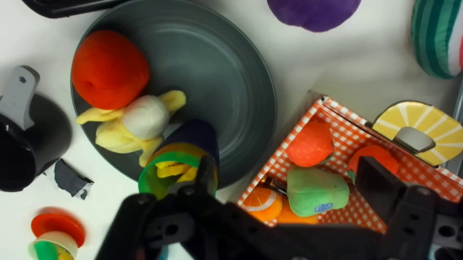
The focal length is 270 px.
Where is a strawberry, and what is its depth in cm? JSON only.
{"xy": [311, 144], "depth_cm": 30.0}
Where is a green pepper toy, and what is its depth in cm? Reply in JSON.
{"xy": [316, 189], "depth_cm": 31.9}
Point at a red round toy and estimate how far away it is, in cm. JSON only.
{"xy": [110, 68], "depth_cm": 26.3}
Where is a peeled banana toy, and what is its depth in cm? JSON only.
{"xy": [144, 117], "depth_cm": 28.7}
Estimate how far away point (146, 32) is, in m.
0.31
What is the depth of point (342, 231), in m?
0.09
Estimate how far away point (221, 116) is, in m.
0.35
